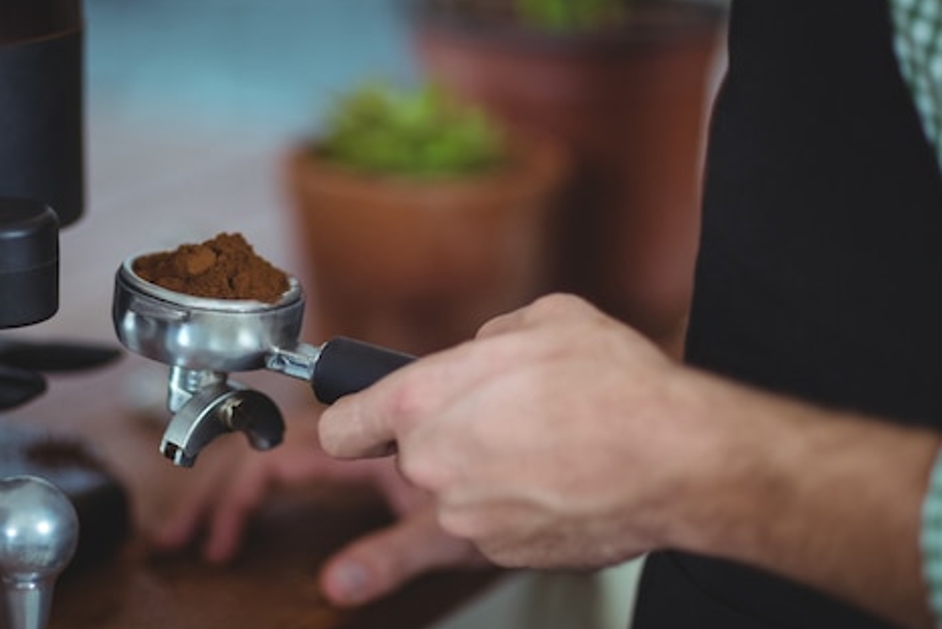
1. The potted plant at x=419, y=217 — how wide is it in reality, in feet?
0.5
